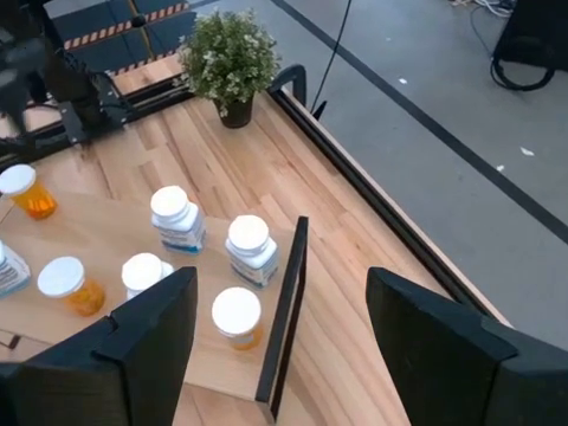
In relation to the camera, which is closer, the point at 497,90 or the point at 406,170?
the point at 406,170

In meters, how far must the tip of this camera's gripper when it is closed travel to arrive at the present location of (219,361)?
0.313

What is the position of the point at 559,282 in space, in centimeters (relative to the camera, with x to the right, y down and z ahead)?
(101.6, 25.7, 150.7)

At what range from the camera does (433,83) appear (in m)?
2.170

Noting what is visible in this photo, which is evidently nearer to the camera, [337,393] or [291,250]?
[291,250]

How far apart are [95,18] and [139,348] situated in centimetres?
300.8

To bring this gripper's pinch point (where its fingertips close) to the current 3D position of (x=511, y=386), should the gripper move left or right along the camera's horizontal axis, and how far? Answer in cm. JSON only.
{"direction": "right", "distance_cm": 3.2}

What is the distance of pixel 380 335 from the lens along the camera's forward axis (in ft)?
0.328

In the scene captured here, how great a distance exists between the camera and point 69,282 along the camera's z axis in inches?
14.27

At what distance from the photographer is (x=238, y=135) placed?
78.0cm

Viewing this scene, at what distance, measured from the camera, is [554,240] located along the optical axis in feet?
5.257

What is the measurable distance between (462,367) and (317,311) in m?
0.512

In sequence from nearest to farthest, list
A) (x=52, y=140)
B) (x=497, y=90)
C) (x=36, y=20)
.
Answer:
(x=36, y=20) → (x=52, y=140) → (x=497, y=90)

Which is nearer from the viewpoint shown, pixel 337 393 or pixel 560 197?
pixel 337 393

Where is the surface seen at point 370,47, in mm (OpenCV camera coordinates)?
(525, -1006, 2392)

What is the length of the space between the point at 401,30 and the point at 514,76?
0.727 metres

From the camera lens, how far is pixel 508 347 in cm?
6.6

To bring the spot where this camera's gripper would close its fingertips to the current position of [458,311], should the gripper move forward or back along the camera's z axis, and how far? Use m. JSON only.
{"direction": "back", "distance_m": 0.030}

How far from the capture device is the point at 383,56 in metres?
2.337

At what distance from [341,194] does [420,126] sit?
1.476 m

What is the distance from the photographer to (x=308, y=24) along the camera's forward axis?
2557 millimetres

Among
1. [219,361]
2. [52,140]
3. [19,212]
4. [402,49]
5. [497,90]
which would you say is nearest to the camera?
[219,361]

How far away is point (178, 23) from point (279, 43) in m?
0.739

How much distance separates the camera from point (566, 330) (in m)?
1.406

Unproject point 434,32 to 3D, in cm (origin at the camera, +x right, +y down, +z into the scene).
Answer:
(92.6, -111.5, 245.3)

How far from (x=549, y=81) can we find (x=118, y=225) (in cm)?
240.7

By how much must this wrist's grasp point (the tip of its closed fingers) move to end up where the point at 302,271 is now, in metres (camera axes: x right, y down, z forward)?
(0.024, 0.065, 0.443)
